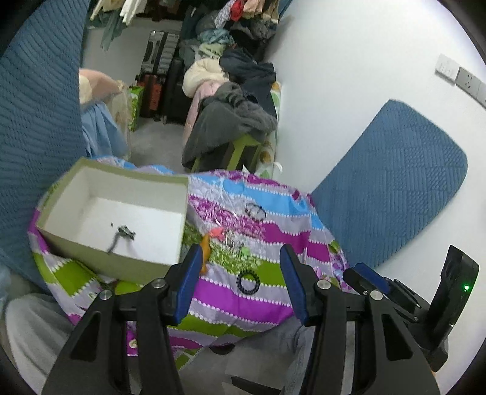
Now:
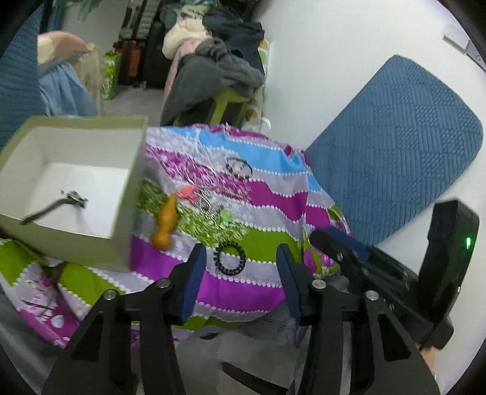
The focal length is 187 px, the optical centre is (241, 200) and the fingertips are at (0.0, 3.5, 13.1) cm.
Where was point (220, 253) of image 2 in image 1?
[241, 278]
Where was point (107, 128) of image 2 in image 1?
[155, 181]
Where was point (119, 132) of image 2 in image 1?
[166, 185]
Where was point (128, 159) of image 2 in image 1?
[173, 206]
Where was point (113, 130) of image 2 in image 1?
[161, 183]
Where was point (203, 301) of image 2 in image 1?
[228, 311]
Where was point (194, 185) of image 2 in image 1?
[221, 227]
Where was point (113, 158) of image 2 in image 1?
[158, 202]
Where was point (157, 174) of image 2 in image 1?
[192, 217]
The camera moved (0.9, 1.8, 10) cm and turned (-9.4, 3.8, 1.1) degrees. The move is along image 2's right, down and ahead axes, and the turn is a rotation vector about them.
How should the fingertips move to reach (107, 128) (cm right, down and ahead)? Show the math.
Same point in image 1: (155, 181)
Lens distortion: too large to triangulate
Estimated depth ≈ 19.9 cm
Right of the camera ≈ -18.7 cm
Down from the camera ≈ -10.0 cm
Offset = (right, down, depth) - fingertips = (-18.7, -10.0, 19.9) - (0.0, 3.5, 13.1) = (-18.7, -13.5, 6.8) cm
Would the fingertips close on that exact spot? no
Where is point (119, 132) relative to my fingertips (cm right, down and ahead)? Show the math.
Same point in image 1: (166, 185)
Lens distortion: too large to triangulate
Estimated depth ≈ 21.0 cm
Right of the camera ≈ -17.1 cm
Down from the camera ≈ -9.6 cm
Offset = (right, down, depth) - fingertips = (-17.1, -9.6, 21.0) - (0.0, 3.5, 13.1) = (-17.1, -13.1, 7.9) cm
Would the fingertips close on that exact spot? no
